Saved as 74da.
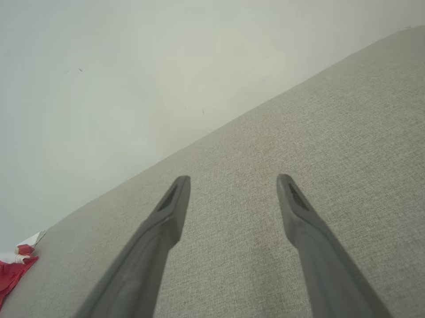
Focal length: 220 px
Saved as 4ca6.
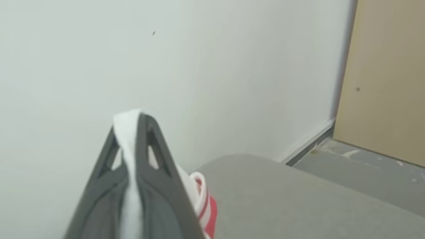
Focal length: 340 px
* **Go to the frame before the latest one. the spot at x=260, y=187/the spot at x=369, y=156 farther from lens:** The spot at x=260, y=187.
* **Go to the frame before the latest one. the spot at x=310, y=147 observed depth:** 23.0 cm.
